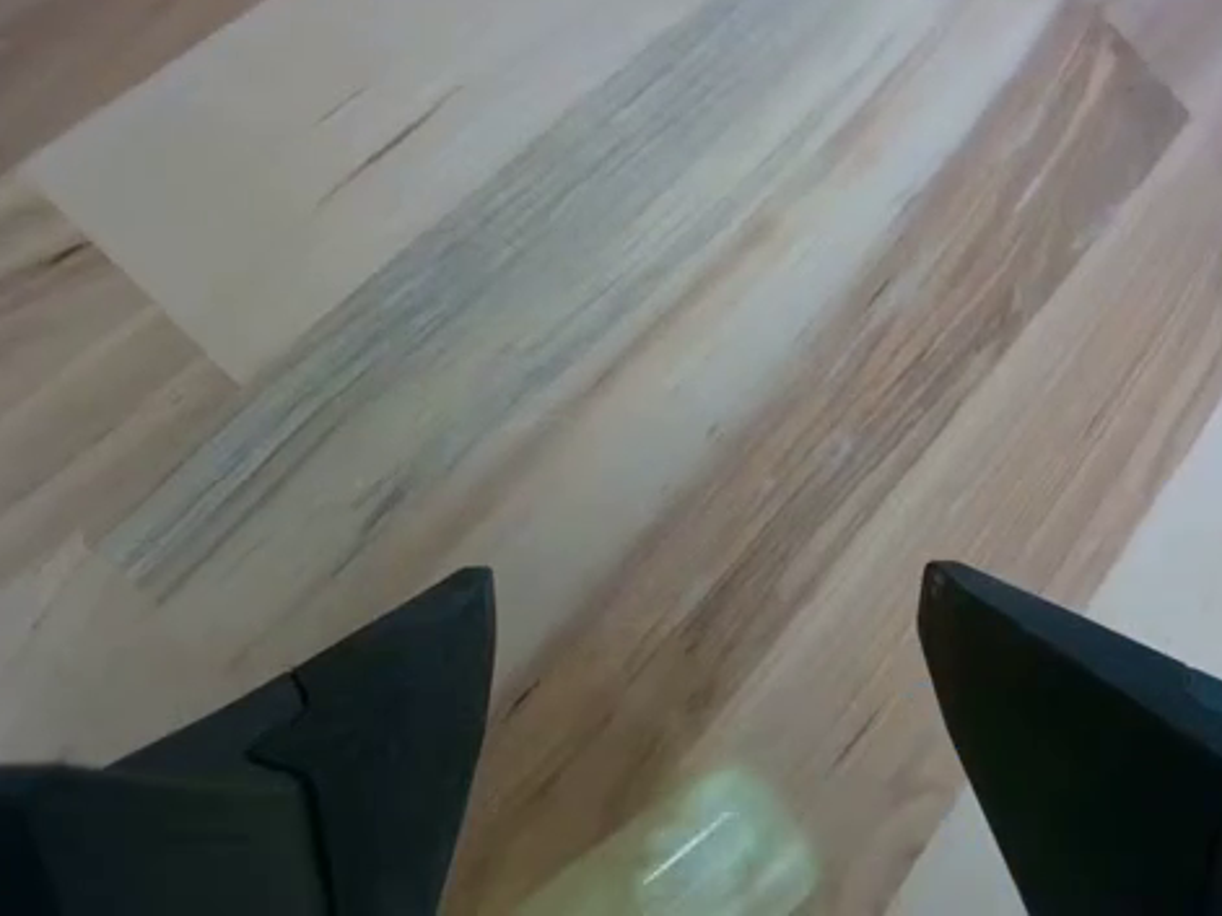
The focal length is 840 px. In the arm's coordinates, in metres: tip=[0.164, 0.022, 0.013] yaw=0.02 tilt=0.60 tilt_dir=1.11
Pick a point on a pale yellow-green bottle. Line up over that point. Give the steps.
Pale yellow-green bottle: at (712, 855)
Spot straight below the gripper: (646, 604)
Gap right in the image: about 0.010 m
Gap up in the image: about -0.038 m
Image right, in the arm's axes = (cos(yaw), sin(yaw)) = (cos(0.02), sin(0.02)) = (1.000, 0.020)
Image up, in the arm's axes = (-sin(yaw), cos(yaw)) = (-0.020, 1.000)
Move = gap right * image right + gap up * image up = 0.010 * (1.000, 0.020) + (-0.038) * (-0.020, 1.000) = (0.011, -0.038) m
Target = tip + move = (0.164, 0.022) + (0.011, -0.038) = (0.175, -0.016) m
Distance to move = sqrt(0.011^2 + (-0.038)^2) = 0.040 m
Lined up before moving (within 0.02 m)? 0.040 >= 0.02, so no
